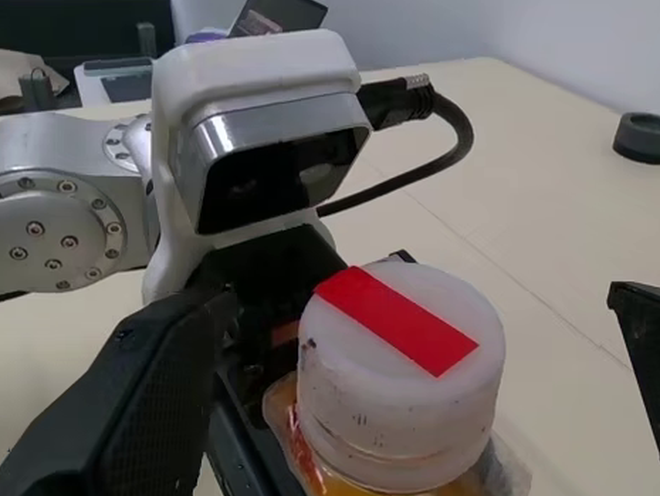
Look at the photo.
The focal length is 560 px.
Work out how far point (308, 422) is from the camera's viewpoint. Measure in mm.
110 millimeters
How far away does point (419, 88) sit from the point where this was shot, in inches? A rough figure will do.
7 inches
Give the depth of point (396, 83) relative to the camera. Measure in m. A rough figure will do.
0.16 meters
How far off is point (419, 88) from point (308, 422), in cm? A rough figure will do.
10 centimeters
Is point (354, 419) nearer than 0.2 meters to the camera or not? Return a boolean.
true
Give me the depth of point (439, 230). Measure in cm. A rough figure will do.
45 centimeters
